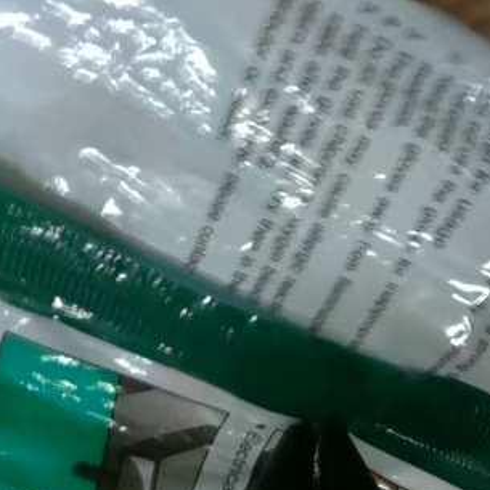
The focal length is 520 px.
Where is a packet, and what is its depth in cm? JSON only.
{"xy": [408, 198], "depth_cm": 8.4}
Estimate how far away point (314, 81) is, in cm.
8.0
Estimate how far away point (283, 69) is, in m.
0.079
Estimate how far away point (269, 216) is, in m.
0.083
